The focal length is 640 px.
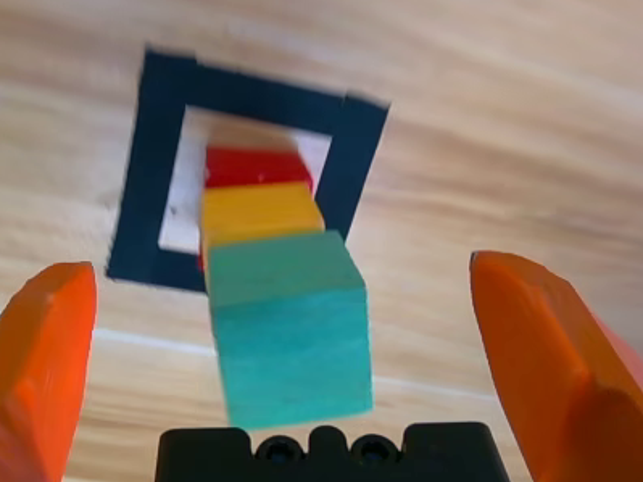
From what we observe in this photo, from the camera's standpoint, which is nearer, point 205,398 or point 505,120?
point 505,120

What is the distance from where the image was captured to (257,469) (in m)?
0.07

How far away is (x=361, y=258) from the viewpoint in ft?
0.97

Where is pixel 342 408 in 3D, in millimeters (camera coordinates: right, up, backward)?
(5, -46, -177)

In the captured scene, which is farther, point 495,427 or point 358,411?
point 495,427

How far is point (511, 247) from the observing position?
0.31 meters

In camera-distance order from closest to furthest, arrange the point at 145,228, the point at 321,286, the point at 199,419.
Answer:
the point at 321,286, the point at 145,228, the point at 199,419

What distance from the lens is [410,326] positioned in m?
0.32

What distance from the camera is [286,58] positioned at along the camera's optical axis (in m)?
0.26

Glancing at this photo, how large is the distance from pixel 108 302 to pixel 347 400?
14.9 cm

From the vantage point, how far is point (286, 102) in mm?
262

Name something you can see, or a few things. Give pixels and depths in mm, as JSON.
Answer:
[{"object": "red cube", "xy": [253, 165], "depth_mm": 269}, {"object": "yellow cube", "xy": [260, 210], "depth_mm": 219}, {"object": "black tape rectangular block", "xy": [142, 168], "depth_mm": 262}, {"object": "green cube", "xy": [289, 328], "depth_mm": 164}]

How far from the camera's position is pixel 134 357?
295mm

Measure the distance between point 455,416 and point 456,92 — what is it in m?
0.17

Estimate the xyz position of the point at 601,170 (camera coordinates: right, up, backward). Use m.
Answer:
(0.125, 0.032, -0.300)

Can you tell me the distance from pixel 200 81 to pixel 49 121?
0.06 m

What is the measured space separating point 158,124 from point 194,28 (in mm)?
41

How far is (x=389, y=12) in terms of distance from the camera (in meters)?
0.26
